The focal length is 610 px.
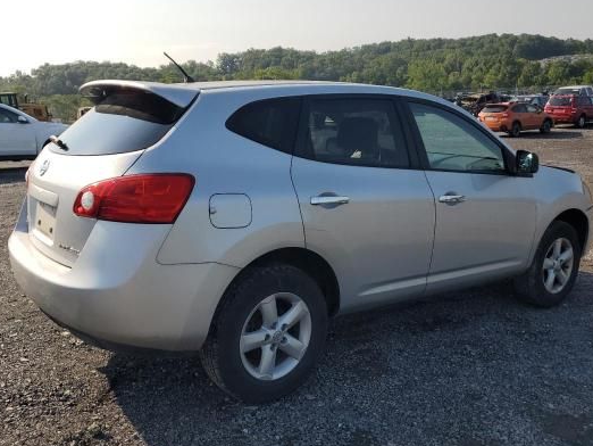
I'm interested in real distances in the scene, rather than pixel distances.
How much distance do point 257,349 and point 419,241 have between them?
4.13 ft

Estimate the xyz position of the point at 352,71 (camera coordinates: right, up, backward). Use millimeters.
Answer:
(7337, 19791, -79435)

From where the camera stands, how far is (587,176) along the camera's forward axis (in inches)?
514

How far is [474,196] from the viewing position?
419cm

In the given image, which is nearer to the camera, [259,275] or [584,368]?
[259,275]

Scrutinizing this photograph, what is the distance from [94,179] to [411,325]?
2.59 m

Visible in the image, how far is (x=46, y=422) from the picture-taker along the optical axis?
317 cm

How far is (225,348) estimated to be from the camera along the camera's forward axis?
10.2 ft

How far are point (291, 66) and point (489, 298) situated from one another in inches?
2355

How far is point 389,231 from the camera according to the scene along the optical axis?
12.1 feet

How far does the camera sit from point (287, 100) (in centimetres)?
350

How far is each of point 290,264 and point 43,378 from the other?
5.44ft

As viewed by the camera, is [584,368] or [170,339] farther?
[584,368]

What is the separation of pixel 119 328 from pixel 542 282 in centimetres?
340

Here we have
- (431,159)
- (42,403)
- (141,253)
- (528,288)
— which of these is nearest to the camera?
(141,253)

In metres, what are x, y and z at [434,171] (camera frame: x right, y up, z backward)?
(0.91, 0.34, -4.02)

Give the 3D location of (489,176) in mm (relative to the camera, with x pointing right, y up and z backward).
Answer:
(1374, 328, -4342)

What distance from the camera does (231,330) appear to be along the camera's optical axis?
10.2 feet

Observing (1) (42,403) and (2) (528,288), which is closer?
(1) (42,403)

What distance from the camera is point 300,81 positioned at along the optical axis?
156 inches

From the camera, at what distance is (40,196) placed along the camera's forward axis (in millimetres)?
3439

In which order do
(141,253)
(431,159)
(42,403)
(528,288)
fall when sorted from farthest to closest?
(528,288) > (431,159) > (42,403) > (141,253)

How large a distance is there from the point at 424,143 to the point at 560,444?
77.4 inches
